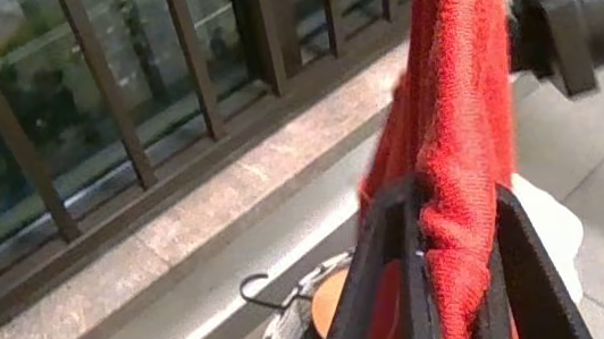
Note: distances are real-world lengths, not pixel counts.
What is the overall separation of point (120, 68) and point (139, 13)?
7.9 centimetres

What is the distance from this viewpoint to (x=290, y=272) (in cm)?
127.9

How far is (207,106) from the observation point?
1.11 meters

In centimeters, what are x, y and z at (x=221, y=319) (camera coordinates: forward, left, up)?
(119.4, 12.7, -24.3)

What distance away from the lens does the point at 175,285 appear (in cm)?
107.2

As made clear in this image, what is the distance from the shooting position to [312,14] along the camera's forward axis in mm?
1246

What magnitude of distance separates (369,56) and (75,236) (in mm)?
565

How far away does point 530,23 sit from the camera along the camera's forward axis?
378mm

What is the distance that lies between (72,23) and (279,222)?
0.45 metres

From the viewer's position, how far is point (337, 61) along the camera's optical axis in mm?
1246

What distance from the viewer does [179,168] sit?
1.12 meters

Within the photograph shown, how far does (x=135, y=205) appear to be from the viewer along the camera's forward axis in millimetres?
1081

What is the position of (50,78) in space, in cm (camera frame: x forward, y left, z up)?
(98.4, 31.6, 11.3)

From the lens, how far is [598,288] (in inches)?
48.81

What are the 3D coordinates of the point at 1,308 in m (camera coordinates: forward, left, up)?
(1.018, 0.399, -0.189)

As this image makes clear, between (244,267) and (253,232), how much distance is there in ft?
0.20
